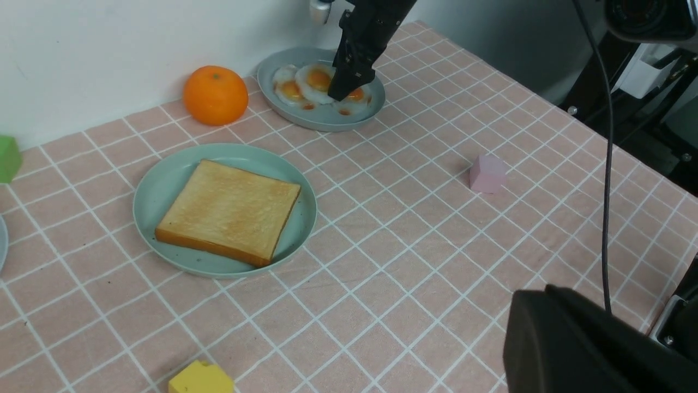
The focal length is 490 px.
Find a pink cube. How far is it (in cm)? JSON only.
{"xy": [488, 172], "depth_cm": 66.3}
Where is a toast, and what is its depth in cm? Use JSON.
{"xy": [226, 216], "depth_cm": 52.0}
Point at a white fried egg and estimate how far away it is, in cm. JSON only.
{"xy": [287, 89], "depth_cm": 72.0}
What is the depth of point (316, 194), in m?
0.62
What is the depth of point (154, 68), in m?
0.61
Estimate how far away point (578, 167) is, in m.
0.79
